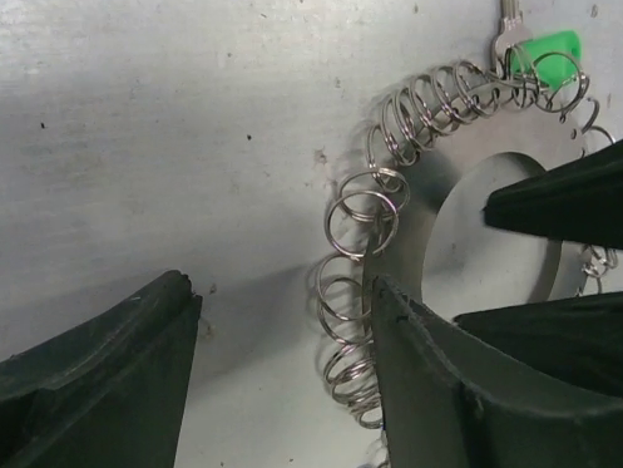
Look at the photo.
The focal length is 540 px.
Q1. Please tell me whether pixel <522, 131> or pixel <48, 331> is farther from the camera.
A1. Pixel <522, 131> is further away.

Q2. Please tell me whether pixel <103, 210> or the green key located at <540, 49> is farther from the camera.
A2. The green key located at <540, 49> is further away.

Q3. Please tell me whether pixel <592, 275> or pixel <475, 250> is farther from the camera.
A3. Pixel <592, 275> is further away.

